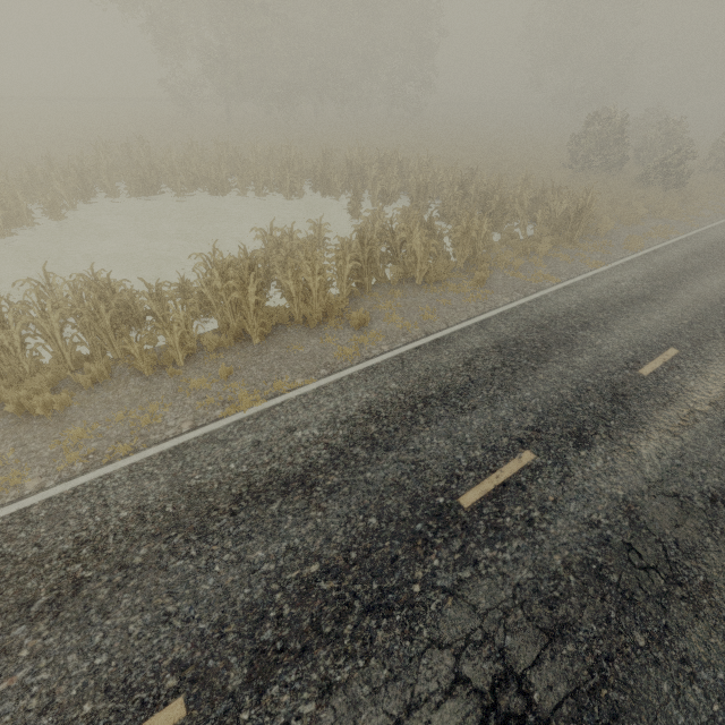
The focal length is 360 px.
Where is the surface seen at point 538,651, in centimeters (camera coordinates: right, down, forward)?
(207, 341, 427)

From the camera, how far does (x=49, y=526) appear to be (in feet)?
16.9

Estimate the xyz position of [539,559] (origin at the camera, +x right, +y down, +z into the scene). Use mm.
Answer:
(2474, 2743, 5059)

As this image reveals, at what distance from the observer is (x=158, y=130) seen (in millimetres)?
27250

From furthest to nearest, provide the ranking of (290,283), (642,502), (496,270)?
1. (496,270)
2. (290,283)
3. (642,502)

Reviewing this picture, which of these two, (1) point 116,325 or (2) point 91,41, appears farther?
(2) point 91,41

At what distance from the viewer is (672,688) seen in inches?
162

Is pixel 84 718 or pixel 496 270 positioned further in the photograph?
pixel 496 270

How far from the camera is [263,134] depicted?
29.9 m

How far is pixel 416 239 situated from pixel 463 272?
2368 millimetres

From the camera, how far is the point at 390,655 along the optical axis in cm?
416

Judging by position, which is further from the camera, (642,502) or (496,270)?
(496,270)

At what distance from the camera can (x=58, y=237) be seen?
14656mm

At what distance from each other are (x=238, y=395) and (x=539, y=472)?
577cm

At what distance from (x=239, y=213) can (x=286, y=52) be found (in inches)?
843

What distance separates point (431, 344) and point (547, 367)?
268 centimetres

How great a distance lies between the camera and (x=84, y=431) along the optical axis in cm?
659

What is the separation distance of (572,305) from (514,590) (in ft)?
28.3

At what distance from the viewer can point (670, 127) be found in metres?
25.2

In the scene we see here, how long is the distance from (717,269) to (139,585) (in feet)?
61.7

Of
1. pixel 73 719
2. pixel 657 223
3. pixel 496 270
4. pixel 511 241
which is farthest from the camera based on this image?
pixel 657 223

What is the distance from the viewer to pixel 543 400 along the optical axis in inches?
294
